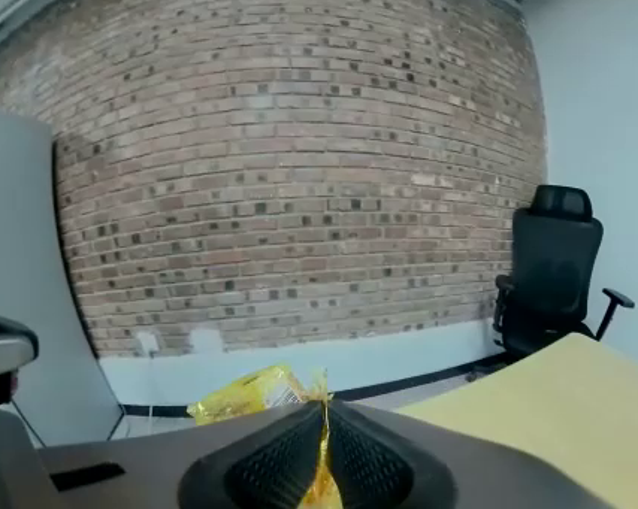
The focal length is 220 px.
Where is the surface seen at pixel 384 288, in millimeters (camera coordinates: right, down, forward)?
(304, 155, 1007)

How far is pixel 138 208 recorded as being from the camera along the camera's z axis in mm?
789

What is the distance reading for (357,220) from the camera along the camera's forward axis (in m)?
0.935

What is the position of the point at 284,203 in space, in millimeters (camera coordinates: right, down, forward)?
(-134, -200, 882)

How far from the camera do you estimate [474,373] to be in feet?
3.574

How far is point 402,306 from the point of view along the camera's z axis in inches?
40.95

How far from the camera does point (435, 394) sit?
100.3 centimetres

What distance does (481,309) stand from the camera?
3.717ft

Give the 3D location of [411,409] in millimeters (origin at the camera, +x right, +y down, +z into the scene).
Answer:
(100, 164, 196)

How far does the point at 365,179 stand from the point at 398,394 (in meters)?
1.099

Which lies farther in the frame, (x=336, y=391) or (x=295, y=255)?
(x=336, y=391)

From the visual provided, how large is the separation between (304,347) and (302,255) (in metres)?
0.431

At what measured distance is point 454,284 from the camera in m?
1.067

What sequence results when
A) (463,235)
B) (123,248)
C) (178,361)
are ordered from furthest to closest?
(463,235)
(178,361)
(123,248)

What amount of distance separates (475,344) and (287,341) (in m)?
1.120

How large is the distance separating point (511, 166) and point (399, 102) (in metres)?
0.740

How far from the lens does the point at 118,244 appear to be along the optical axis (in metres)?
0.795

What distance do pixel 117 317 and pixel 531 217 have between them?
2183 mm

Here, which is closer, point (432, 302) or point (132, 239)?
point (132, 239)

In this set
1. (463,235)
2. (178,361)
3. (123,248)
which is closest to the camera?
(123,248)

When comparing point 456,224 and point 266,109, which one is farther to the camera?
point 456,224

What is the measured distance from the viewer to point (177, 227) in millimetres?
829

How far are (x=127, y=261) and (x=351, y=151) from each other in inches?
40.96
